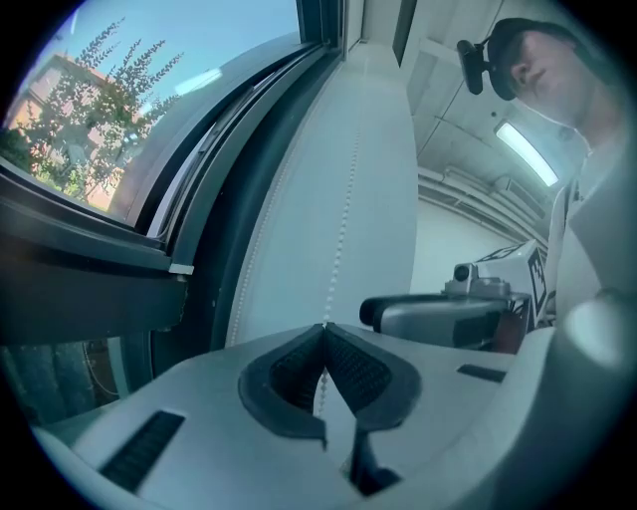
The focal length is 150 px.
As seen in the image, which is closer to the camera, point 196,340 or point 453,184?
point 196,340

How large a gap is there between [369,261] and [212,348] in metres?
0.229

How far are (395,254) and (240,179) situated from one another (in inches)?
9.14

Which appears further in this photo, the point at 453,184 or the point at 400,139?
the point at 453,184

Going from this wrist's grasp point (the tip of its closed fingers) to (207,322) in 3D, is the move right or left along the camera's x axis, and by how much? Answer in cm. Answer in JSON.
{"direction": "left", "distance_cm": 14.6}

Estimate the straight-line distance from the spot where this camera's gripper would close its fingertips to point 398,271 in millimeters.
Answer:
120

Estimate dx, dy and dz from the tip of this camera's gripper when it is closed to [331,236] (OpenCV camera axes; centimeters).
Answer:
(0.7, -7.5, 8.7)

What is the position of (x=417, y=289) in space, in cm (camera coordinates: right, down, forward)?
(116.4, 43.6, 159.6)

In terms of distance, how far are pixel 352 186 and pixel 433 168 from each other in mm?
2206

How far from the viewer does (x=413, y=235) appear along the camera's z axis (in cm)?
18.6

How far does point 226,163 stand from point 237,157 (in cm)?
4.2

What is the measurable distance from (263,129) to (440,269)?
2211 mm

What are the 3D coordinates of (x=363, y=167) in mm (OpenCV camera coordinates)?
(68, -135, 214)

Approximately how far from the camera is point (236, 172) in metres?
0.181

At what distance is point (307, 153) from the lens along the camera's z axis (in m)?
0.230

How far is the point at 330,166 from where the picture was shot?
0.220 meters

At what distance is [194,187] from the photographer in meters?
0.129

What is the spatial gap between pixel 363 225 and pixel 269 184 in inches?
5.99

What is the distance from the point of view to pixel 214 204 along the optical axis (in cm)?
17.3

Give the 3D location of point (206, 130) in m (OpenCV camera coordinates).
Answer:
(-0.187, -0.201, 0.169)

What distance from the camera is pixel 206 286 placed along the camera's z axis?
0.509 ft

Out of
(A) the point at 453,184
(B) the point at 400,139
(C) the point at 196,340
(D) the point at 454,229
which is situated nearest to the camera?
(C) the point at 196,340

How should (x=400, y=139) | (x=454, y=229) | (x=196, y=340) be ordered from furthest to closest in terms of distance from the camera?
(x=454, y=229), (x=400, y=139), (x=196, y=340)

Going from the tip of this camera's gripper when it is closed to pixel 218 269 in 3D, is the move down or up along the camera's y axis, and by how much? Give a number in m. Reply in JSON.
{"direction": "up", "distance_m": 0.034}

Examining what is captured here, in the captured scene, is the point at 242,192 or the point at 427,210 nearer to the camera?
the point at 242,192

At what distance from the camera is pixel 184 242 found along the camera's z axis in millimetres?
127

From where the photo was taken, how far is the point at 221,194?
0.574ft
